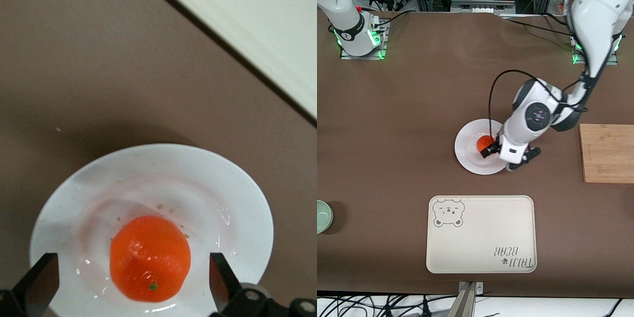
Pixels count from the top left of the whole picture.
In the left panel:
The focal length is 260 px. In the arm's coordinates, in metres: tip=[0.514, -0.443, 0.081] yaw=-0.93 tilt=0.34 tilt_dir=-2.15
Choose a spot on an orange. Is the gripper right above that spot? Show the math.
Orange: pixel (150, 258)
Going straight down, the gripper lands at: (128, 196)
Error right in the image ≈ 0.013 m
Error up in the image ≈ -0.023 m
Image right, in the arm's axes = (cos(yaw), sin(yaw)) = (cos(-0.93), sin(-0.93)) = (0.598, -0.802)
Image up, in the arm's axes = (-sin(yaw), cos(yaw)) = (0.802, 0.598)
Move = error right × image right + error up × image up = 0.013 × (0.598, -0.802) + (-0.023) × (0.802, 0.598) = (-0.011, -0.024) m
New position = tip + move = (0.514, -0.443) + (-0.011, -0.024) = (0.503, -0.467) m
Length of the move = √((-0.011)² + (-0.024)²) = 0.026 m
Lined up (within 0.02 m)? 0.026 ≥ 0.02, so no
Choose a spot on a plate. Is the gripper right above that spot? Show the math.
Plate: pixel (70, 191)
Going straight down, the gripper lands at: (128, 196)
Error right in the image ≈ -0.047 m
Error up in the image ≈ 0.017 m
Image right, in the arm's axes = (cos(yaw), sin(yaw)) = (cos(-0.93), sin(-0.93)) = (0.598, -0.802)
Image up, in the arm's axes = (-sin(yaw), cos(yaw)) = (0.802, 0.598)
Move = error right × image right + error up × image up = -0.047 × (0.598, -0.802) + 0.017 × (0.802, 0.598) = (-0.014, 0.048) m
New position = tip + move = (0.514, -0.443) + (-0.014, 0.048) = (0.500, -0.395) m
Length of the move = √((-0.014)² + 0.048²) = 0.050 m
Lined up (within 0.02 m)? 0.050 ≥ 0.02, so no
